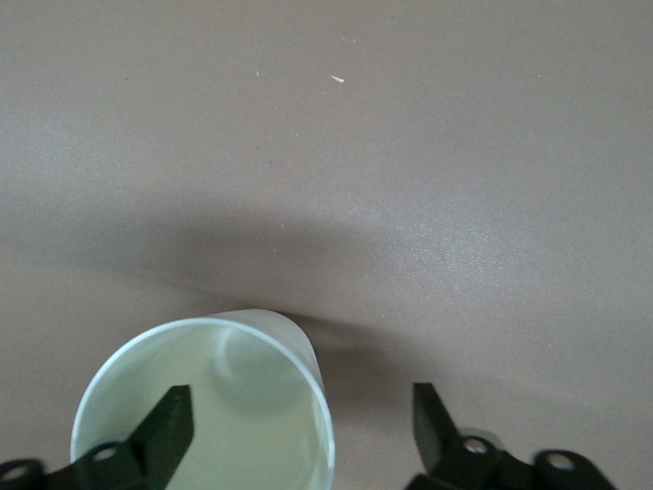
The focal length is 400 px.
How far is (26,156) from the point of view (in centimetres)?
19.4

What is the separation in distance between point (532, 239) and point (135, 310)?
0.634ft

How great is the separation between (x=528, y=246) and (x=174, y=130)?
178mm

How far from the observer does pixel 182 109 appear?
0.192 metres

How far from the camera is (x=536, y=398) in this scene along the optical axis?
0.186 metres

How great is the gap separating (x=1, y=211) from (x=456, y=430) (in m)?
0.225

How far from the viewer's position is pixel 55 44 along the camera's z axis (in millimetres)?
194

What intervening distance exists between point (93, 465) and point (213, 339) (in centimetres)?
8.7

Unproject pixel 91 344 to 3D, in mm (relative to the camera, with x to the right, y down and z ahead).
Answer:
(-114, 49, 193)

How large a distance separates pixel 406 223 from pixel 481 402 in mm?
92

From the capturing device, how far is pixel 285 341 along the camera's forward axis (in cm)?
13.9

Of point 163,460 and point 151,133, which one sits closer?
point 163,460

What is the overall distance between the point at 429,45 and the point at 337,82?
4.7 centimetres

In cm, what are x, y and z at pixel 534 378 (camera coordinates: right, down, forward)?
(9.8, 6.3, 18.6)

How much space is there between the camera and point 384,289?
18.8 cm

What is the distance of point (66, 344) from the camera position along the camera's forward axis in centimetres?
19.3

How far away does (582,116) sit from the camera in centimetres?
18.6

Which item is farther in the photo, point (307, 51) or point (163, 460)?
point (307, 51)

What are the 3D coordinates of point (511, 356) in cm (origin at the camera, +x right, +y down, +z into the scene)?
(8.8, 5.3, 18.6)

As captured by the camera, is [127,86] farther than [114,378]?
Yes

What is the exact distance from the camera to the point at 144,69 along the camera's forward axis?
193 mm
